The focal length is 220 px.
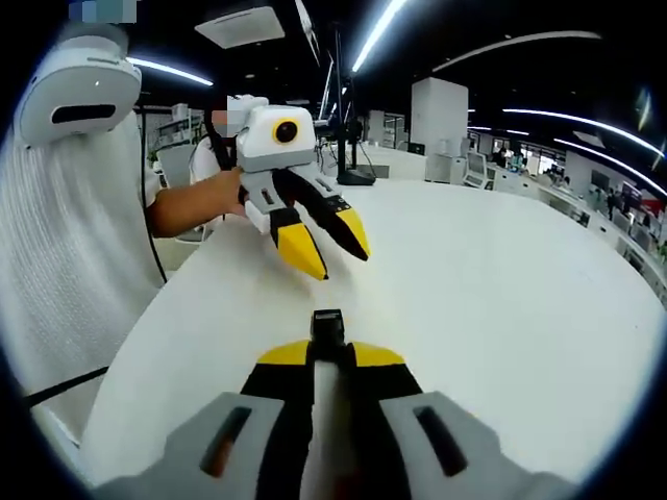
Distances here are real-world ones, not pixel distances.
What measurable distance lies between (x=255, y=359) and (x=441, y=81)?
5.464 metres

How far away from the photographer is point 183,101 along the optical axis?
370.9 cm

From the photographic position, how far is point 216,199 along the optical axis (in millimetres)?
269

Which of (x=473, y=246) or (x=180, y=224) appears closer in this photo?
(x=473, y=246)

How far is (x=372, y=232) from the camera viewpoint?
28.5cm

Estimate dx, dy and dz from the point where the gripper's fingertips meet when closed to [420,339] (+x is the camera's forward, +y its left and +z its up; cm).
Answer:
(0.5, -4.9, -0.7)

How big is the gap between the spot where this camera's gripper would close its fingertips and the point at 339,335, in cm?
0.9

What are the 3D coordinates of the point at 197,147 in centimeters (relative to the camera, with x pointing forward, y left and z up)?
(88.5, 69.9, 51.8)

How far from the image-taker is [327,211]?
198 mm

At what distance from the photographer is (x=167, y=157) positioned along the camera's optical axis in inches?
38.92

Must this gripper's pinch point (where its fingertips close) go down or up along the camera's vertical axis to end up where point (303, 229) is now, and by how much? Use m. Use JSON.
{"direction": "up", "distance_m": 0.070}

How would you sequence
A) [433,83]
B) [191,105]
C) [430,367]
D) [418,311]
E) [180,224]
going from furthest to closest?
[191,105]
[433,83]
[180,224]
[418,311]
[430,367]

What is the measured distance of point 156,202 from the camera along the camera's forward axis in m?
0.275

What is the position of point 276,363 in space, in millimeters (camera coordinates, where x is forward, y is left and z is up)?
(83, 24, -50)

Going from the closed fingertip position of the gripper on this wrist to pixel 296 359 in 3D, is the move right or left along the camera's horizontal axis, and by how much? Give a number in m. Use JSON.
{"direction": "left", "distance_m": 0.028}

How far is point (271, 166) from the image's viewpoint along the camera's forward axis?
0.682ft

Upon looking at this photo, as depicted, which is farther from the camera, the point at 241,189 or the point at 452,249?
the point at 452,249

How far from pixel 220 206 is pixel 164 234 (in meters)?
0.145

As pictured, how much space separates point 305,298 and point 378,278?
0.227ft

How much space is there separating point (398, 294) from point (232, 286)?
0.477ft

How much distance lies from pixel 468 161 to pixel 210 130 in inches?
132.43

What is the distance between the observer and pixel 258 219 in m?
0.186

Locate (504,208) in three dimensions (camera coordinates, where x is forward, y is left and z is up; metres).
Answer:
(0.434, -0.445, 0.101)

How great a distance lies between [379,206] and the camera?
1.266 feet

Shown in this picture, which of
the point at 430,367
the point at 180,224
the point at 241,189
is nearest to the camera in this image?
the point at 430,367

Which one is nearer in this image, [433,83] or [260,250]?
[260,250]

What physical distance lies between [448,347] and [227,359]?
0.146m
